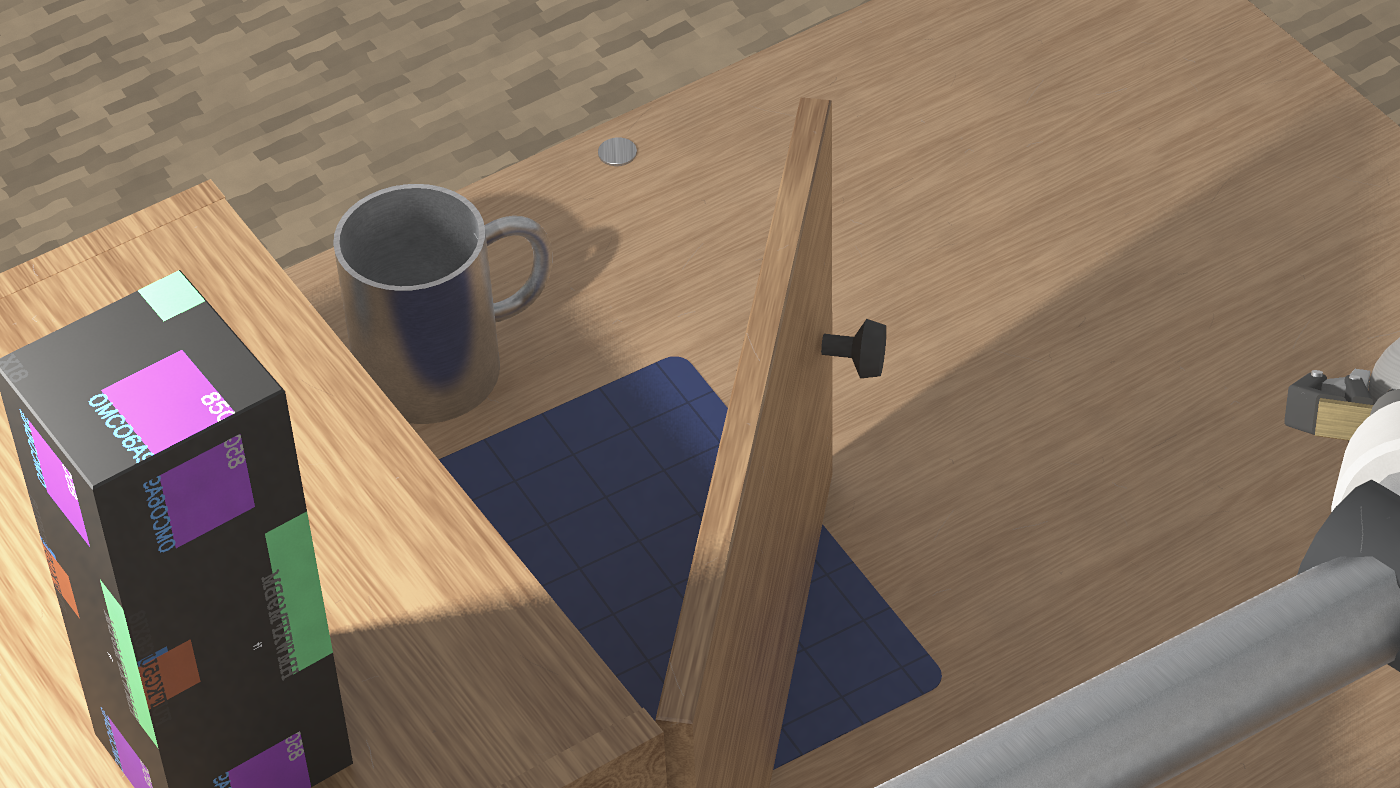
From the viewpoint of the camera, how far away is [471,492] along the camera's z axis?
1624mm

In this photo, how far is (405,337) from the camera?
5.286 ft

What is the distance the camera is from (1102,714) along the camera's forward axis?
1.029 m

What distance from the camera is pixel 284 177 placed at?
2846mm

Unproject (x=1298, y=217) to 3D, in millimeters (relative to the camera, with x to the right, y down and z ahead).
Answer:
(318, -94, 1739)

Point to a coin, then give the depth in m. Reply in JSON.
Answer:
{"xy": [617, 151], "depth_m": 1.787}

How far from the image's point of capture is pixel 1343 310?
1.692 metres

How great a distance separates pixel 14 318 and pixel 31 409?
322 millimetres

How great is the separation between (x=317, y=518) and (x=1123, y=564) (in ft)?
1.526

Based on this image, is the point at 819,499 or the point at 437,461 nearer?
the point at 437,461

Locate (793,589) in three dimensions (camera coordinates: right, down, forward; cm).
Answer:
(4.3, 9.0, 150.2)

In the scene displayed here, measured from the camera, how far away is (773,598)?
1426 millimetres

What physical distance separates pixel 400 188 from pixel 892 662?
345 millimetres

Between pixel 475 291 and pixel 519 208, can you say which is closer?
pixel 475 291

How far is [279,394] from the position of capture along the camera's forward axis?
1051mm

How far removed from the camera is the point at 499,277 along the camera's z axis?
1.727 m

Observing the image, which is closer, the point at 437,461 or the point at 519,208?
the point at 437,461

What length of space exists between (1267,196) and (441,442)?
0.464m
